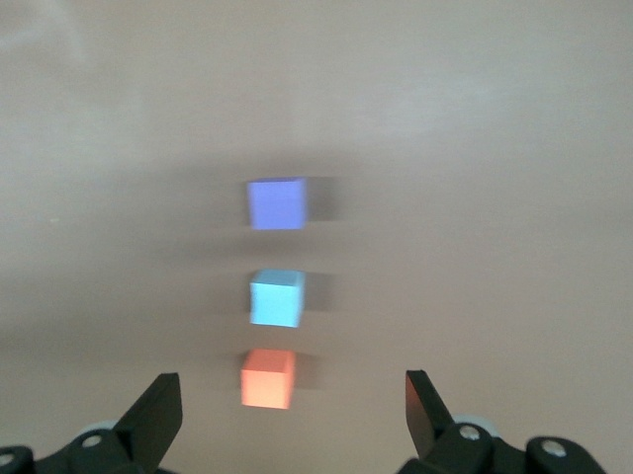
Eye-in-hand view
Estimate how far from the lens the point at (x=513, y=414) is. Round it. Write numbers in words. fifty-nine centimetres
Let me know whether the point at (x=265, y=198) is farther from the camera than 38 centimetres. yes
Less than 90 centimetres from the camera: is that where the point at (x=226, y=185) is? yes
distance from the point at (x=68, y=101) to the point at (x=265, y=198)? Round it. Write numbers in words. thirty-two centimetres
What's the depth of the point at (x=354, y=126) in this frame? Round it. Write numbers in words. fifty centimetres
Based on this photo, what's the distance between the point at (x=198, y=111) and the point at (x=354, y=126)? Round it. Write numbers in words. twenty-one centimetres
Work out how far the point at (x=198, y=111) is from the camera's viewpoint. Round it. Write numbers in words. fifty-one centimetres
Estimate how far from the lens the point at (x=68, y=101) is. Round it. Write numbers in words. fifty-two centimetres
